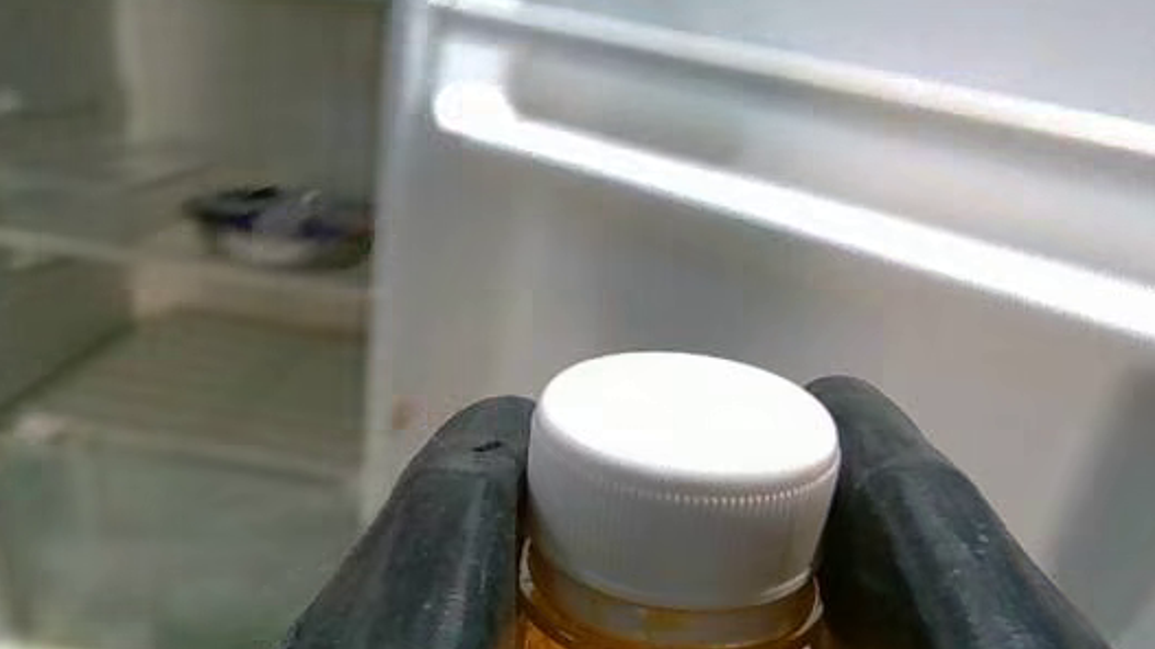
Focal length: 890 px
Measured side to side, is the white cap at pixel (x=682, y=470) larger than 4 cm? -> no
